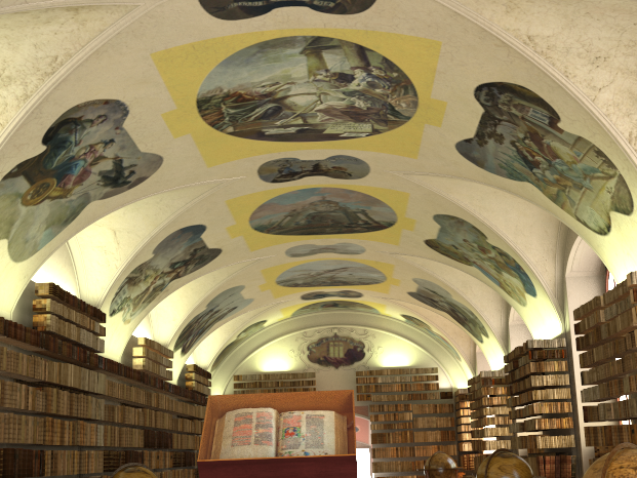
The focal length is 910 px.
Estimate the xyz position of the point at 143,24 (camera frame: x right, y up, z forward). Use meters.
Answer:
(-2.37, 2.91, 12.41)

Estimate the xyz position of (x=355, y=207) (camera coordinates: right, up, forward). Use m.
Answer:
(0.92, 0.78, 22.69)

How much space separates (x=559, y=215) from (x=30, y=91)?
9703 millimetres

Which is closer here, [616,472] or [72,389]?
[616,472]

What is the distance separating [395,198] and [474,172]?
147 inches

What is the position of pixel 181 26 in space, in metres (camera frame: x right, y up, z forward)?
(-1.91, 2.96, 12.73)

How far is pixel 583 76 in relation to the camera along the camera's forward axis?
1270 cm

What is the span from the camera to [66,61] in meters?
12.6

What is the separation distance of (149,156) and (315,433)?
409 inches

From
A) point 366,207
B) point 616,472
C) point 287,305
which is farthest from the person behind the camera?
point 287,305

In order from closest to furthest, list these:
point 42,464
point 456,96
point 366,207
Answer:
point 456,96 → point 42,464 → point 366,207

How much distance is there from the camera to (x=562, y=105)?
1338 centimetres

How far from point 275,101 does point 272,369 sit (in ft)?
78.2

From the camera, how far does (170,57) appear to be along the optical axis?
13551mm

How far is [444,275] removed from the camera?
2782 cm

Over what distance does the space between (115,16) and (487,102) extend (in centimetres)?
598

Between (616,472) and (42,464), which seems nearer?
(616,472)

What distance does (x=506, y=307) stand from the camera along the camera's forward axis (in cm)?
2839

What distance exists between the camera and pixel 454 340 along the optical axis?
118ft

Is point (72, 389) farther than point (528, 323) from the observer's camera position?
No

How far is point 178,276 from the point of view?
24.7 m

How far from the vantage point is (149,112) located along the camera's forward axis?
1506cm

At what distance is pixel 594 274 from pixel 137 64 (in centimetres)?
1207
